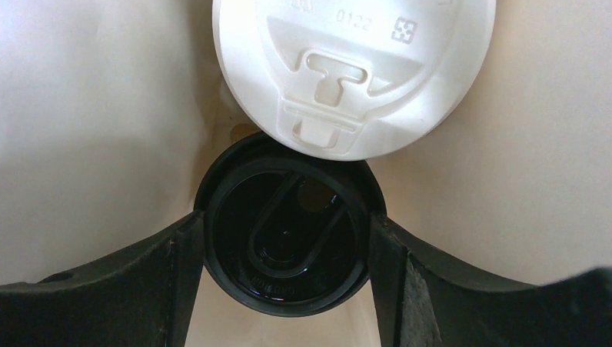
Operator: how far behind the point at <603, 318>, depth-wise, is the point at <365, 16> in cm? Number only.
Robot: 5.9
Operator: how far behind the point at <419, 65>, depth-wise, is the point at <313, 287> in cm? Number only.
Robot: 4.2
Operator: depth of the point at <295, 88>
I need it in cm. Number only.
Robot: 10.7
